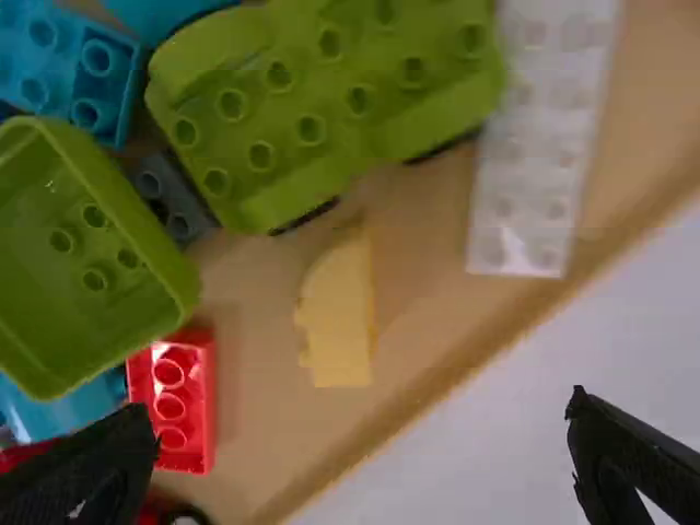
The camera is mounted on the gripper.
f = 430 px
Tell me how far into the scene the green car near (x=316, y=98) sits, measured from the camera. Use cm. 12.2 centimetres.
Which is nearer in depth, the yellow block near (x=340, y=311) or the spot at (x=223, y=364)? The yellow block near (x=340, y=311).
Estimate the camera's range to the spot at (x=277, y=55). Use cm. 11.8 centimetres.
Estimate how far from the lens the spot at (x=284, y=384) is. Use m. 0.182 metres.
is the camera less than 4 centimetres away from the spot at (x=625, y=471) Nope.
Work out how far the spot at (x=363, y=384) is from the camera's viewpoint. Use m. 0.144 metres.
